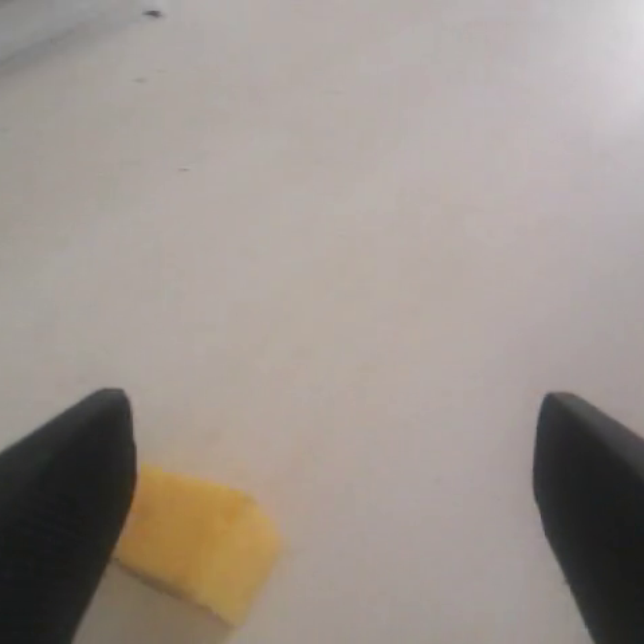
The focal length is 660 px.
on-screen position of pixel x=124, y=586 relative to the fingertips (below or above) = below
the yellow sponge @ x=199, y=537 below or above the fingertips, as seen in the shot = below
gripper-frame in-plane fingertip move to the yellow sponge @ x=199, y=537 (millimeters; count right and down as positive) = -54, 85
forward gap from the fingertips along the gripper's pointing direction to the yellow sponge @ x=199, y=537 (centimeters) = 8
